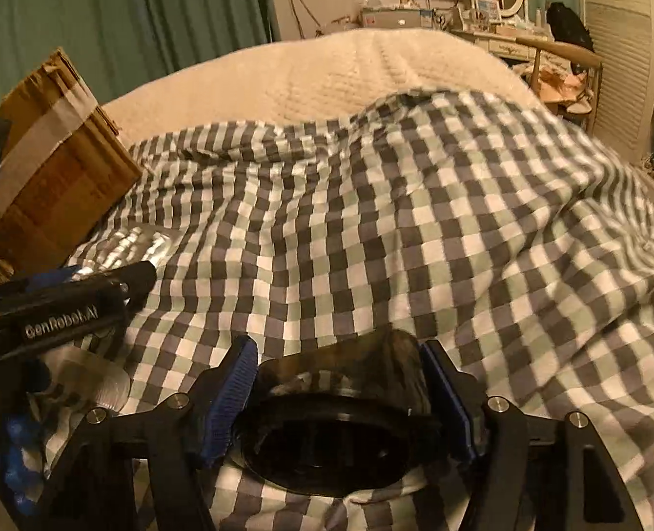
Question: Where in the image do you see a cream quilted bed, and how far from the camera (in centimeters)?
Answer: 338,79, 25 centimetres

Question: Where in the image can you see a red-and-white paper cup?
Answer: I can't answer that: there isn't a red-and-white paper cup in the photo.

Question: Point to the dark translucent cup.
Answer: 343,411

